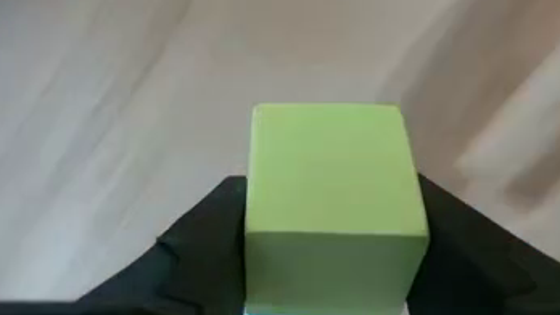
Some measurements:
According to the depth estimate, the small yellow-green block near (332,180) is 8.9 centimetres from the camera.
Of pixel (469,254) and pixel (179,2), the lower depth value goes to pixel (469,254).
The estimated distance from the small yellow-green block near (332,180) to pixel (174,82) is 8.5 centimetres.
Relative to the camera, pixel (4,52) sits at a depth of 14.7 centimetres.
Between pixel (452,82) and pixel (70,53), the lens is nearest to pixel (70,53).
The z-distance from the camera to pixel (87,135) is 16.2 centimetres.
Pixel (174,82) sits 15.9 centimetres from the camera.
